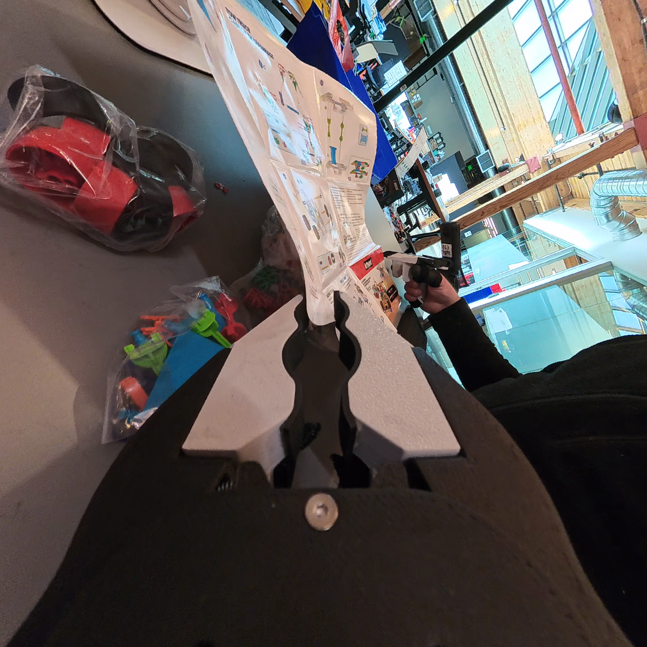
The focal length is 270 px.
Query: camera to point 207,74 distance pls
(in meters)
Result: 0.333 metres.
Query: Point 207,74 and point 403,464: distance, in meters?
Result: 0.462 metres.
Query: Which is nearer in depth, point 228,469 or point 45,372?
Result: Point 228,469.
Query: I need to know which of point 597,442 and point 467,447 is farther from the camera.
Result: Point 597,442.
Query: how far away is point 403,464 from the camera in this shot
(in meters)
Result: 0.062 metres.
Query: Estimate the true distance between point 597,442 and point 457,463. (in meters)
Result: 0.322 metres.
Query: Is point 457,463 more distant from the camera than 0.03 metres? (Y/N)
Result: Y.
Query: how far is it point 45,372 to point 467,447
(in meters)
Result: 0.183 metres.
